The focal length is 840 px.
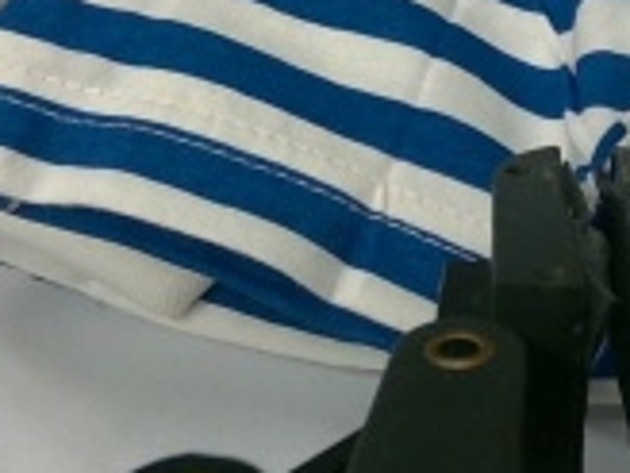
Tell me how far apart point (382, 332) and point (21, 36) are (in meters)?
0.065

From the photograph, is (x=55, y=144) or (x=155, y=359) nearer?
(x=55, y=144)

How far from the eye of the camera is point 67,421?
0.150 meters

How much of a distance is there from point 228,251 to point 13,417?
6.5cm

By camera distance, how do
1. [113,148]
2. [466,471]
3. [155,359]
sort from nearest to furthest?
[466,471], [113,148], [155,359]

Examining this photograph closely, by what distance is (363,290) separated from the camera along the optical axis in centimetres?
11.3

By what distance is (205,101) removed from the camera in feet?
0.391

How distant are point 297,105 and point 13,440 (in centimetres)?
7.5

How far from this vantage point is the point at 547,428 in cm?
7.6

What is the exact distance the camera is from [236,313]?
0.133 meters

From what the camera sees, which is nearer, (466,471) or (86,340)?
(466,471)

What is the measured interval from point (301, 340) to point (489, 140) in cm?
3.9

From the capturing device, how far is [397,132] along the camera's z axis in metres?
0.120

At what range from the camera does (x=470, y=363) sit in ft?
0.226

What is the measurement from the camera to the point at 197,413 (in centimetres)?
14.1

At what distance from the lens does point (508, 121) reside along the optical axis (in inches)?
4.77

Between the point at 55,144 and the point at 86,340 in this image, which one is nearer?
the point at 55,144

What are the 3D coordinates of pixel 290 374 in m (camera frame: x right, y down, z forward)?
(-0.003, 0.019, 0.124)

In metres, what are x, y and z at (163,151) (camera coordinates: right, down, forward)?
(-0.019, -0.011, 0.115)

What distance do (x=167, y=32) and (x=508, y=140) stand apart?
5.1 centimetres

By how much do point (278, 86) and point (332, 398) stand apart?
0.044 metres

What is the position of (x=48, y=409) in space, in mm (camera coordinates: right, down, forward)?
(-42, 28, 153)

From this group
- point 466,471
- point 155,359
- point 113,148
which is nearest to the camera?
point 466,471
